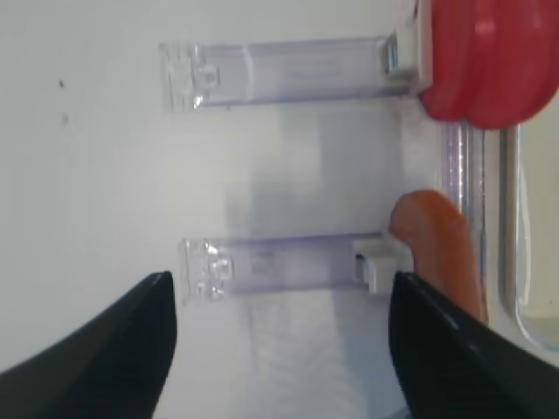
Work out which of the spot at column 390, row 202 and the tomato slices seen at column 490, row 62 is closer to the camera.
The tomato slices seen at column 490, row 62 is nearer the lens.
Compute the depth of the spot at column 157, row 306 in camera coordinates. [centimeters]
The spot at column 157, row 306 sits about 10.3 centimeters away.
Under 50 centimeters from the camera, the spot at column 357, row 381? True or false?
True.
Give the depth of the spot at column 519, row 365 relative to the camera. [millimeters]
It's 73 millimeters away.
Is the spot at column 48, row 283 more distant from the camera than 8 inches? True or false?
True.
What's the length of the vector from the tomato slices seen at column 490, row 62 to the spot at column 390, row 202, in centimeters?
10.7 centimeters or so.
